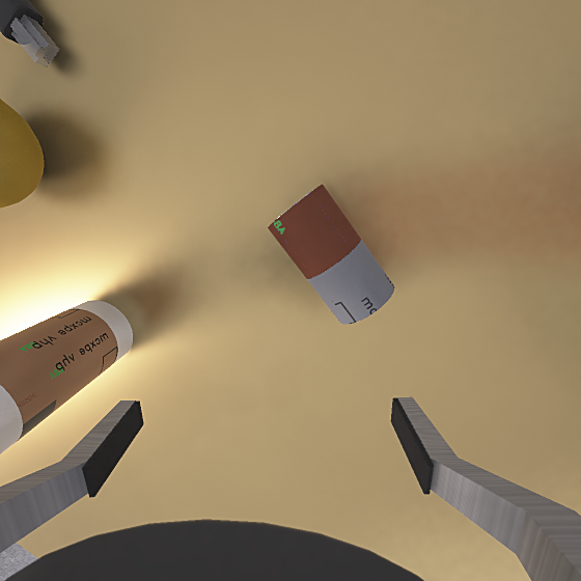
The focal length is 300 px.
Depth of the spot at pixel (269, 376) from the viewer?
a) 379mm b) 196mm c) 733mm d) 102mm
b

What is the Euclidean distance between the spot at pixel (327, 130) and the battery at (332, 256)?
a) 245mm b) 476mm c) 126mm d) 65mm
d

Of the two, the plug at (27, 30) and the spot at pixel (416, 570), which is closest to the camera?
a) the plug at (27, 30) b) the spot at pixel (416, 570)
a

